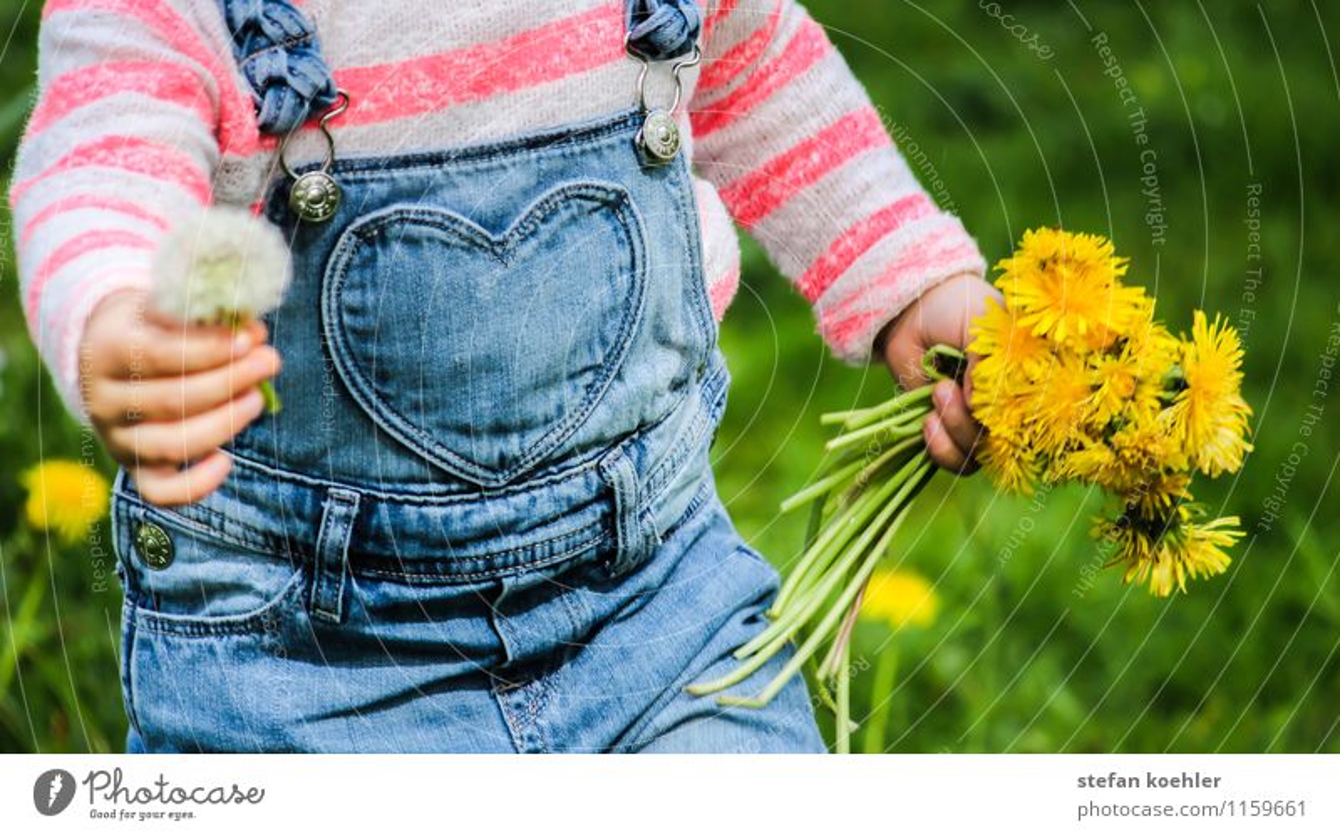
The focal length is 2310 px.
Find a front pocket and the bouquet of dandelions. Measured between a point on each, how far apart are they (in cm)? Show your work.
Front pocket: pixel (486, 324), depth ~ 73.7 cm
Bouquet of dandelions: pixel (1037, 431), depth ~ 76.8 cm
Offset across the image ~ 18.4 cm
Depth offset = 76.8 - 73.7 = 3.1 cm
Distance = sqrt(offset across the image**2 + depth offset**2) = sqrt(18.4**2 + 3.1**2) = 18.7 cm
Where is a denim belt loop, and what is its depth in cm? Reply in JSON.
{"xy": [334, 555], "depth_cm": 74.4}
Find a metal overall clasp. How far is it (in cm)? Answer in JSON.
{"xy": [319, 181], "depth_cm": 71.2}
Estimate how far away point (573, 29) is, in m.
0.739
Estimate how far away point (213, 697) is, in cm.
76.4
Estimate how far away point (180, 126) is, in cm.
68.7
